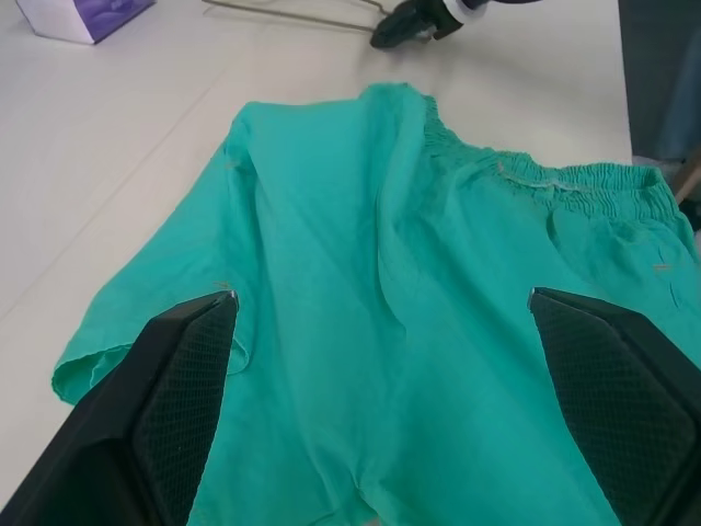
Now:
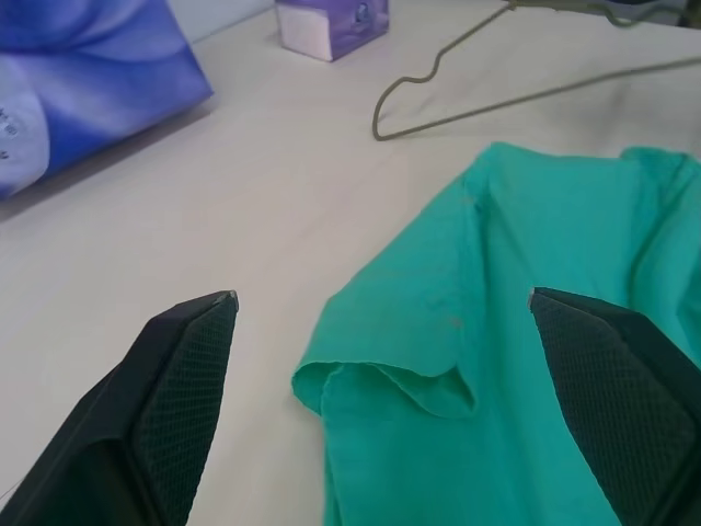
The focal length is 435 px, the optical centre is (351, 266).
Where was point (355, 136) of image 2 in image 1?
[127, 122]
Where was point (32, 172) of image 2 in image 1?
out of view
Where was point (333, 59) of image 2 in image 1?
[95, 42]
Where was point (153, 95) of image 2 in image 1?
out of view
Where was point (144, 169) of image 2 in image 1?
out of view
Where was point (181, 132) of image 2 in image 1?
out of view
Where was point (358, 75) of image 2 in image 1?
[125, 55]
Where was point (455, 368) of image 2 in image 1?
hidden
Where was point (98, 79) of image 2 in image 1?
out of view
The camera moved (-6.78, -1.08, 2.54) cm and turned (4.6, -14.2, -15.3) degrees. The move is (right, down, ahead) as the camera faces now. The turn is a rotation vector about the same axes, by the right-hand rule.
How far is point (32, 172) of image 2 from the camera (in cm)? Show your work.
Same point in image 1: out of view, so can't triangulate
Depth ≈ 33.8 cm
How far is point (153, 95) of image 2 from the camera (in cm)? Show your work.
Same point in image 1: out of view, so can't triangulate
Depth ≈ 38.8 cm
